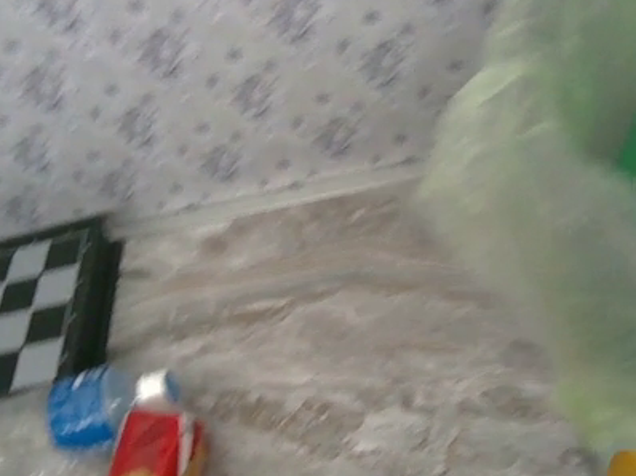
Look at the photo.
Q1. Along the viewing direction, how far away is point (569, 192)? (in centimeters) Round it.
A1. ~17 centimeters

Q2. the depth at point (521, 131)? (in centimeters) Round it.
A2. ~18 centimeters

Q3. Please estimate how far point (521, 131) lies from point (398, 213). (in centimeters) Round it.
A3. ~37 centimeters

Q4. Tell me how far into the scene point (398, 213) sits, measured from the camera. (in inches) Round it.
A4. ~22 inches

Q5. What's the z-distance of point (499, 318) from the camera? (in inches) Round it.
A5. ~18 inches

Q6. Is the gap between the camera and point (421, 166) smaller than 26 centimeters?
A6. no

